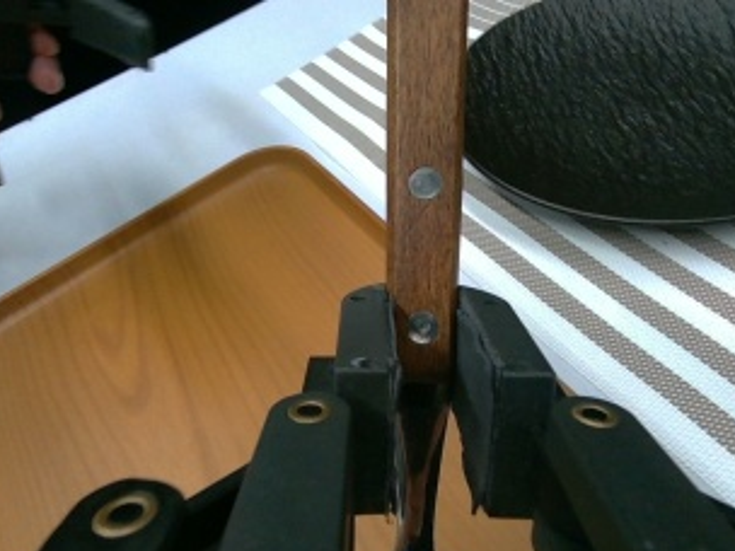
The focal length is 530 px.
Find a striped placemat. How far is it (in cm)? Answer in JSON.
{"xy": [709, 325], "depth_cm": 21.1}
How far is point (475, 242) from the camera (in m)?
0.261
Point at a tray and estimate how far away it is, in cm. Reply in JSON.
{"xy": [112, 378], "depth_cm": 25.3}
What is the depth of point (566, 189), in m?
0.245
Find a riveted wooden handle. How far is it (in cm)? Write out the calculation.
Location: (414, 138)
Edges: (388, 190), (460, 190)
Span in the image = 460 - 388 = 72 px
Physical span ~ 1.2 cm
Depth = focal length * physical span / span in the image = 530 * 1.2 / 72 = 8.8 cm
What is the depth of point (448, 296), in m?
0.085
